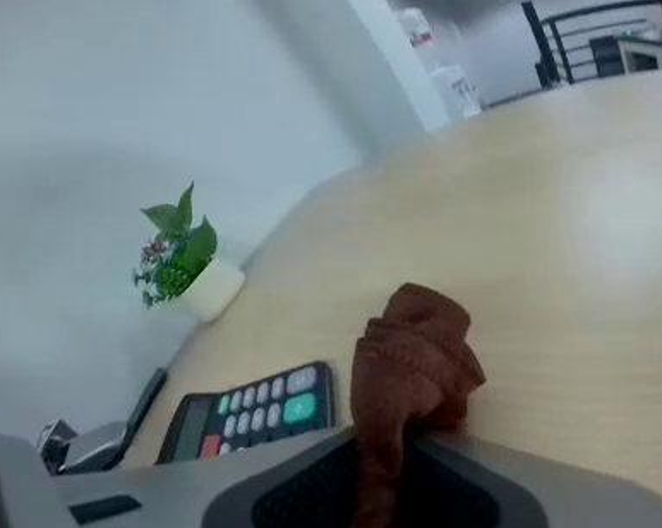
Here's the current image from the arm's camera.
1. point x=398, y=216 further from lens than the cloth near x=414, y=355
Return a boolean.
True
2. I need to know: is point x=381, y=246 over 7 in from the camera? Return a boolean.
True
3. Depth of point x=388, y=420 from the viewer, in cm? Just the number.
8.1
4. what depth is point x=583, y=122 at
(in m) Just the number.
0.207
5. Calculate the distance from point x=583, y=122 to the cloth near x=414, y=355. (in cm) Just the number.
36.3
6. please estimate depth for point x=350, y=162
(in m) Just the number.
1.074
